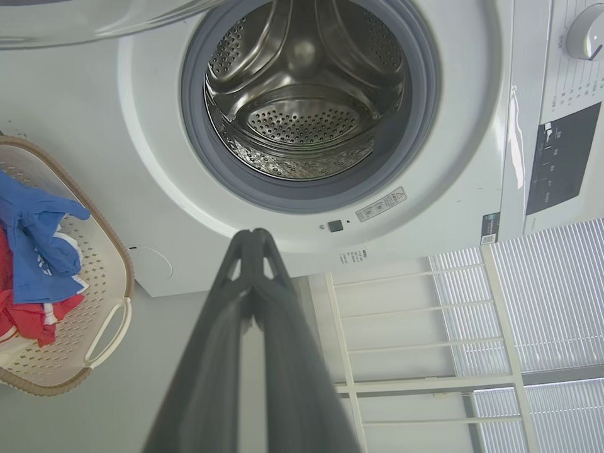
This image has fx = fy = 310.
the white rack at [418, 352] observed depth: 187 centimetres
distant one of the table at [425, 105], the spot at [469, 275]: Table not visible
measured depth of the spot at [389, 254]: 56 centimetres
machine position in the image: [431, 207]
